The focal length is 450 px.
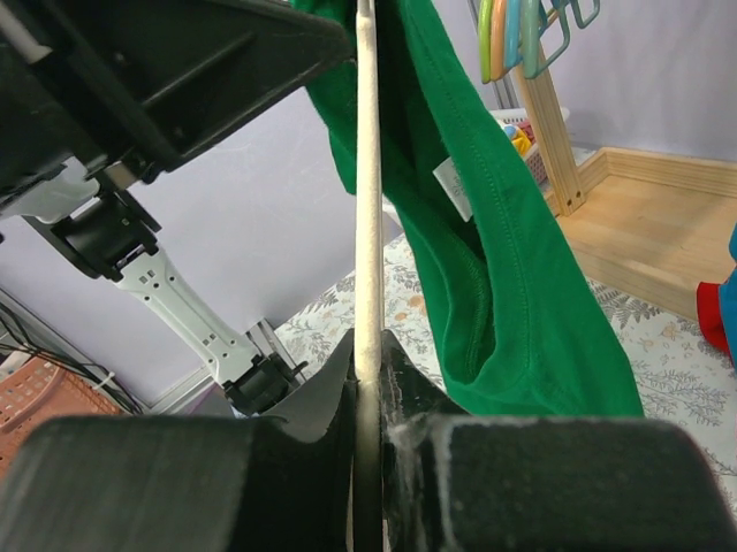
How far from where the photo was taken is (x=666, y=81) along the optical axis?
71.8 centimetres

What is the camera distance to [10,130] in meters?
0.160

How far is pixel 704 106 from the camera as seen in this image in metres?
0.696

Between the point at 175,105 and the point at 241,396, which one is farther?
the point at 241,396

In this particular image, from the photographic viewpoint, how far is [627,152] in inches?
29.31

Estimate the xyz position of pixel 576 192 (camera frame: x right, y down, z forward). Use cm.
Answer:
(34.0, -14.8, 74.9)

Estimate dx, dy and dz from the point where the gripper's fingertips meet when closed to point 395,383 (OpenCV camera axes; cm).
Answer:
(0.6, 0.3, -5.3)

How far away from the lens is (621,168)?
76.6cm

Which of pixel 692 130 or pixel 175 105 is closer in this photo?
pixel 175 105

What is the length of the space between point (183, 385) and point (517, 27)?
2.780 ft

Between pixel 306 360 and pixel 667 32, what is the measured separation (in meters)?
0.767

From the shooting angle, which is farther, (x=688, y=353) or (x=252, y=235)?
(x=252, y=235)

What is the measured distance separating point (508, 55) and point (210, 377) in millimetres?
779

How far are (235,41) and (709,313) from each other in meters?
0.529

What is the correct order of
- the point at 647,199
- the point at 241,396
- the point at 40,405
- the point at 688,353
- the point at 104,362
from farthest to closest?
the point at 104,362 > the point at 40,405 > the point at 647,199 > the point at 241,396 > the point at 688,353

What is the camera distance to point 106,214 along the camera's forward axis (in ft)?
1.535

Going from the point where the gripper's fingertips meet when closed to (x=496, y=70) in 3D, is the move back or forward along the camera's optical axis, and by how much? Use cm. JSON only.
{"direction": "forward", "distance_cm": 20.7}

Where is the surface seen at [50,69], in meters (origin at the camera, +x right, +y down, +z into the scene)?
(-0.104, -0.068, 0.144)

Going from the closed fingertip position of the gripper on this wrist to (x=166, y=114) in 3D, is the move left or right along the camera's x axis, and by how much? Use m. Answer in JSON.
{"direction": "left", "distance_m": 0.075}

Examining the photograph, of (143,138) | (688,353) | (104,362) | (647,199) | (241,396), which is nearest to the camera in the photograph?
(143,138)

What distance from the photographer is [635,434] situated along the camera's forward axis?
1.33 inches

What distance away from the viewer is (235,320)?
926mm

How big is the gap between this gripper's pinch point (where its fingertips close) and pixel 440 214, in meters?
0.093

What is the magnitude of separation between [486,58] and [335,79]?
0.732ft

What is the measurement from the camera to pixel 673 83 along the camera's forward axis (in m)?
0.709

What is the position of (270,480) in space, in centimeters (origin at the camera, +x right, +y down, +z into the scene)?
(-0.7, 1.4, 3.2)
